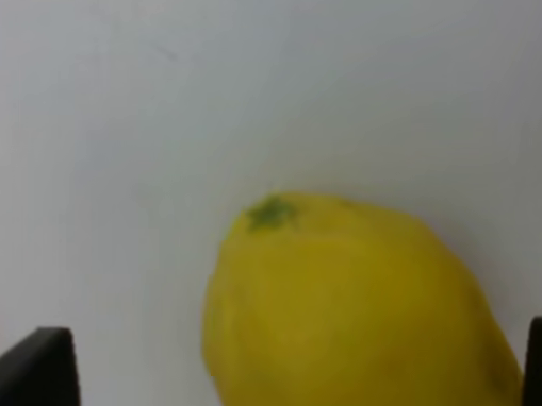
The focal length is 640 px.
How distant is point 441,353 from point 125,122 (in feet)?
0.305

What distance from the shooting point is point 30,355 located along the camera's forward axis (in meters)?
0.105

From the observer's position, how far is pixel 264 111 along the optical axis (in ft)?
0.535

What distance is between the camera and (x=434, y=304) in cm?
12.8

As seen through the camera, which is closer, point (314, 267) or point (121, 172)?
point (314, 267)

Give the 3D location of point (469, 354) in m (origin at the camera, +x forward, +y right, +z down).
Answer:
(0.131, 0.040, 0.031)

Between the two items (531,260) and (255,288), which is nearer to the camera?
(255,288)

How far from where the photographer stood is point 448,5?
0.517 feet

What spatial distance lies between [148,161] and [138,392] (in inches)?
2.76

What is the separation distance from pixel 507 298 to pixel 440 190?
4.0 centimetres

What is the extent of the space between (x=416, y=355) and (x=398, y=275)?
0.051 ft

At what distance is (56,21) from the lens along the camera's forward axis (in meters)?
0.153

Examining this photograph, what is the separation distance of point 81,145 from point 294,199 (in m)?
0.058

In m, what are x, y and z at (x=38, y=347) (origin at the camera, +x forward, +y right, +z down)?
(0.108, -0.038, 0.024)

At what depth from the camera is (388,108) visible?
16.4cm

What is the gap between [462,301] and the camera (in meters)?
0.133

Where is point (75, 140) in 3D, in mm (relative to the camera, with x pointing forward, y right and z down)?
(162, -49, -16)

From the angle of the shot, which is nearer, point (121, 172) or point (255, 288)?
point (255, 288)

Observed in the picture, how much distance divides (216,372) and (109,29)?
84 mm

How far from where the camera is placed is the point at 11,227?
0.169m

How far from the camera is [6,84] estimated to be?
157 mm
